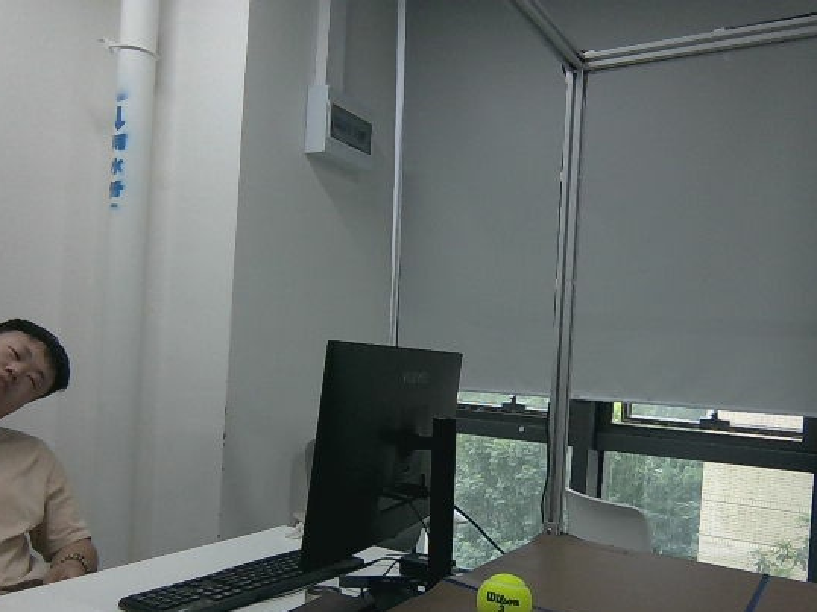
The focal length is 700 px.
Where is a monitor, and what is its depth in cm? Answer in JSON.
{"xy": [381, 482], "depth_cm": 111.3}
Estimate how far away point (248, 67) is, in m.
2.271
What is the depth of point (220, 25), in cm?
229.3
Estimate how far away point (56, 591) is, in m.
1.182
